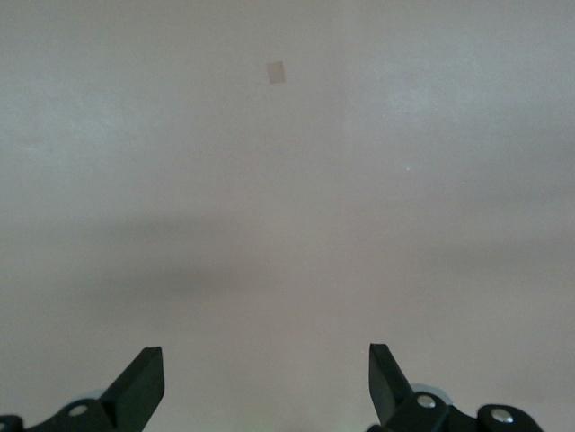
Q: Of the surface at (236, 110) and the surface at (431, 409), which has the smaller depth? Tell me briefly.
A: The surface at (431, 409), it seems.
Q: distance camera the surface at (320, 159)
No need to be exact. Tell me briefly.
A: About 53 centimetres.
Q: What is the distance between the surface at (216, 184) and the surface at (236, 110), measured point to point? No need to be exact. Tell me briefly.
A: My estimate is 12 centimetres.
